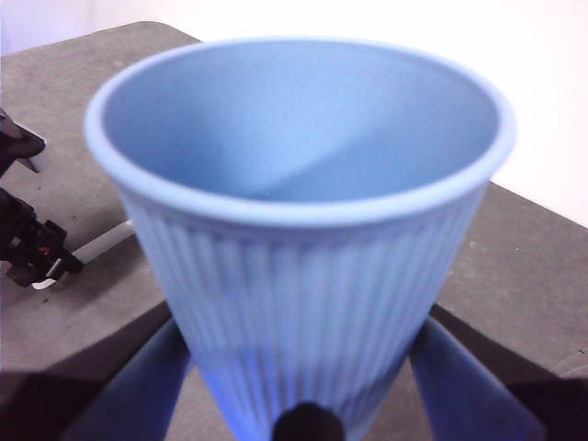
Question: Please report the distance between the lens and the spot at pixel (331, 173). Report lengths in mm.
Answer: 123 millimeters from the camera.

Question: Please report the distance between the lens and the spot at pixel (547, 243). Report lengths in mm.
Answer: 659 millimeters from the camera.

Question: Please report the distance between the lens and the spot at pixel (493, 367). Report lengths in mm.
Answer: 85 millimeters from the camera.

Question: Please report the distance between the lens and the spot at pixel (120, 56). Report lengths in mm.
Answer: 809 millimeters from the camera.

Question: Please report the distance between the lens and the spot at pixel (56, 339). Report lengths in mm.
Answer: 406 millimeters from the camera.

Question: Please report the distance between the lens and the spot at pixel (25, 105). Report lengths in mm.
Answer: 649 millimeters from the camera.

